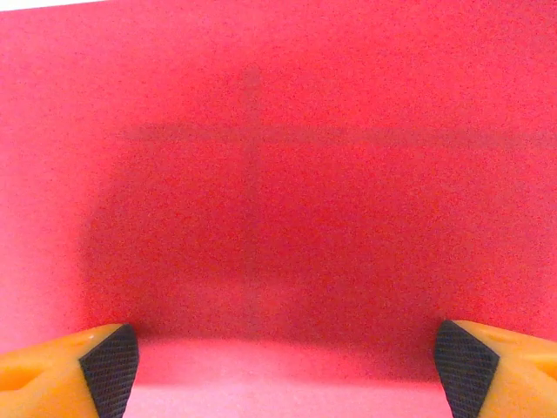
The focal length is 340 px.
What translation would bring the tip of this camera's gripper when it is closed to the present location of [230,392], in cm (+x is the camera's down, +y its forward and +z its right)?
(1.7, 0.5, -1.6)

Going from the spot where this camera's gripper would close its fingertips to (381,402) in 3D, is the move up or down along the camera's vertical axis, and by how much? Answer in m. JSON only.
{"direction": "down", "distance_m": 0.020}

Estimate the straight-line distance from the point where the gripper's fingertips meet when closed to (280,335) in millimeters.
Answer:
2

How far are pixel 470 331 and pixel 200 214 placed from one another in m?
0.07

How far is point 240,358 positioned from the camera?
9.6 cm

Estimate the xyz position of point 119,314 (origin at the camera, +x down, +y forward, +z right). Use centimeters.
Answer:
(2.8, 9.4, -4.4)

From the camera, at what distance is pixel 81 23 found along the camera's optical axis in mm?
80

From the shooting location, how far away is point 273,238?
8.9 centimetres

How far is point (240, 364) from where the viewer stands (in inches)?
3.80

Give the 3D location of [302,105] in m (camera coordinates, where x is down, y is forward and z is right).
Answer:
(-0.026, 0.082, 0.006)

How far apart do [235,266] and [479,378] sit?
0.06 meters

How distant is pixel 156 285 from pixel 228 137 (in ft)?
0.14

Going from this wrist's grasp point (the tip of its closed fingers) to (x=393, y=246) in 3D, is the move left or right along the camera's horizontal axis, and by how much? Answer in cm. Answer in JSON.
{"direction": "right", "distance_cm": 2.8}

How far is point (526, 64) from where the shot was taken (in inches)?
3.11

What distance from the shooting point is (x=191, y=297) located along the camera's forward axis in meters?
0.09

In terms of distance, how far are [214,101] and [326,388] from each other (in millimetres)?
84

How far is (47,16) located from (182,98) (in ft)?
0.12

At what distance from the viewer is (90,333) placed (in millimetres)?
83

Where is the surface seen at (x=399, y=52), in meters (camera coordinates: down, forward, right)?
(-0.037, 0.079, 0.028)

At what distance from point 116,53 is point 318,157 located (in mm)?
54

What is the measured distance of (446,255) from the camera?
8.9 centimetres

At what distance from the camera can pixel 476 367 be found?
0.245 feet
